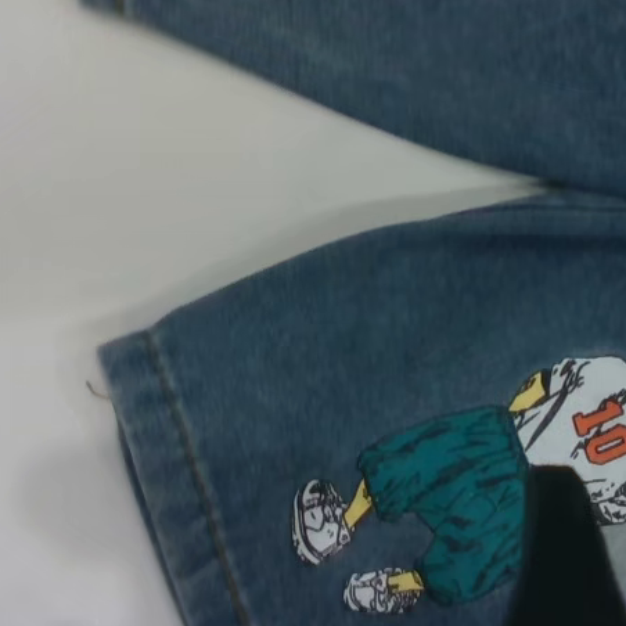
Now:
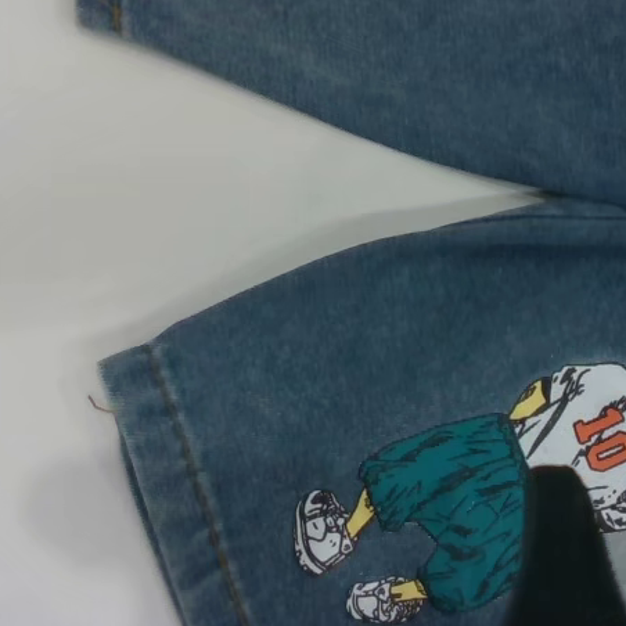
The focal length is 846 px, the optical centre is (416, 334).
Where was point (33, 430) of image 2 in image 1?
[31, 416]
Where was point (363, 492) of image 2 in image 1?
[361, 482]
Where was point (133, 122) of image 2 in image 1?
[134, 107]
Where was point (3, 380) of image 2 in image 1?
[1, 365]
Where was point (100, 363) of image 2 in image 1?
[98, 349]
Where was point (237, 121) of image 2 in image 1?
[239, 108]
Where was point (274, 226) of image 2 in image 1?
[275, 214]
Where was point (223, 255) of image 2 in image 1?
[223, 243]
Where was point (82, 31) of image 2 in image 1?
[85, 10]
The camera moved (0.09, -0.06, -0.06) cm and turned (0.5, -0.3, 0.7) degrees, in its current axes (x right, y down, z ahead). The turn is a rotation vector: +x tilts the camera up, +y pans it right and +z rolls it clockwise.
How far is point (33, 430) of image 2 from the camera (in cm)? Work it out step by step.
Match in image 1: (31, 416)
Lens distortion: small
With the camera's turn undone = (31, 416) rotated by (-0.5, 0.3, -0.7) degrees = (37, 428)
Disparity in x = 37 − 33 = 4 px, too small to triangulate
Depth ≈ 18.8 cm
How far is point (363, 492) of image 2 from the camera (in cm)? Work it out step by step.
Match in image 1: (361, 482)
Lens distortion: small
With the camera's turn undone = (361, 482) rotated by (-0.5, 0.3, -0.7) degrees = (367, 490)
Disparity in x = 367 − 363 = 4 px, too small to triangulate
Depth ≈ 20.4 cm
